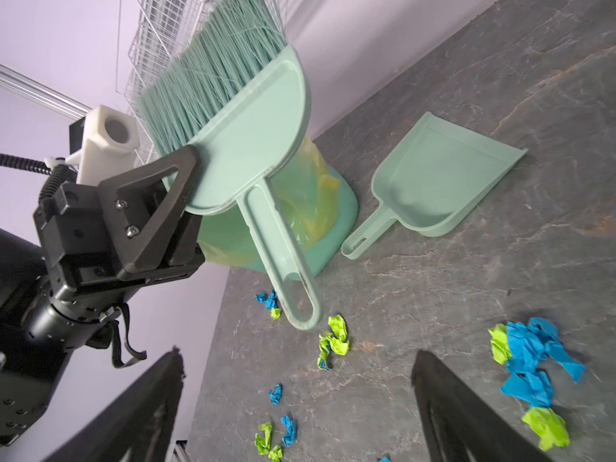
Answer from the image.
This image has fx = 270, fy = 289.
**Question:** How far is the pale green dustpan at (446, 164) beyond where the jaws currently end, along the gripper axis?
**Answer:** 255 mm

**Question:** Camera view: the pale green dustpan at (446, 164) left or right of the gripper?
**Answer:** Right

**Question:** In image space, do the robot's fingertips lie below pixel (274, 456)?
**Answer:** No

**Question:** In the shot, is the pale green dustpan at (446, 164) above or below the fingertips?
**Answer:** Above

